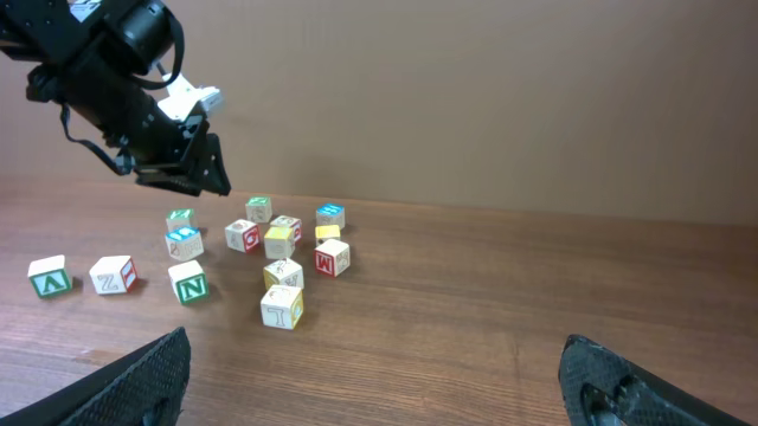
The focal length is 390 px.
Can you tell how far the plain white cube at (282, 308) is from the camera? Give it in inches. Depth: 14.1 inches.
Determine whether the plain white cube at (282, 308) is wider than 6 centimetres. No
